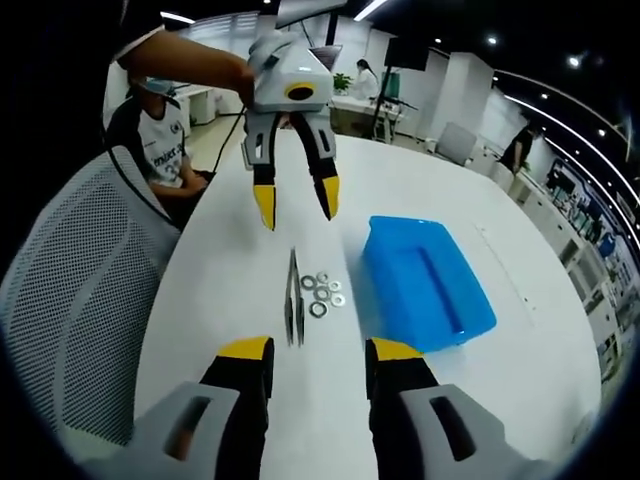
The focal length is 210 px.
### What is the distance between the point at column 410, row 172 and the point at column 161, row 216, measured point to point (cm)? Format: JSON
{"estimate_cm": 58.9}

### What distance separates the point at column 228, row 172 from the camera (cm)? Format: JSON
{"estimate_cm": 38.2}

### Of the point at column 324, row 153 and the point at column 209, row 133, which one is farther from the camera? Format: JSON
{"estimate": "point at column 209, row 133"}

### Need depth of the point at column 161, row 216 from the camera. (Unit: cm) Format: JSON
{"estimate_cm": 22.1}

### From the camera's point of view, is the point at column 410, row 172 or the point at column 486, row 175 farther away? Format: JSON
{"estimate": "point at column 486, row 175"}

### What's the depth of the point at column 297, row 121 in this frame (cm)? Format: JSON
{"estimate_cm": 20.8}

